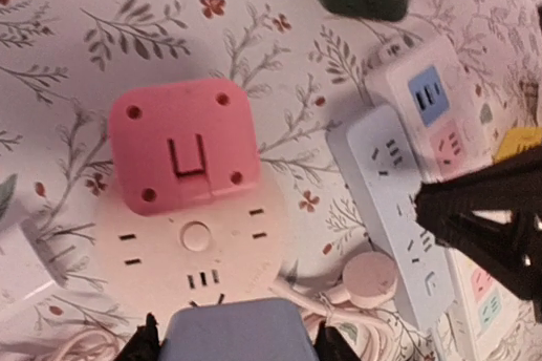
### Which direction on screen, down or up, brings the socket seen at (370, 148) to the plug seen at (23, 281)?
Down.

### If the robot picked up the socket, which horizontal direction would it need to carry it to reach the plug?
Left.

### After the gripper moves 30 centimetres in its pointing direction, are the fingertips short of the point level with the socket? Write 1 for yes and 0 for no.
0

